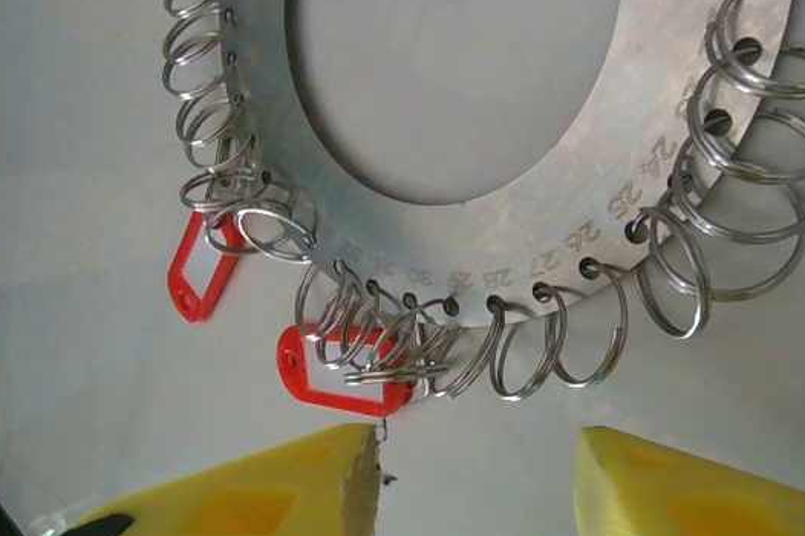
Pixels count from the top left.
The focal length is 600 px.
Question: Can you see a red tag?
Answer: Yes

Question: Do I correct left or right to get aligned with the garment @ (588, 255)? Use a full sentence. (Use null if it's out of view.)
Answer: null

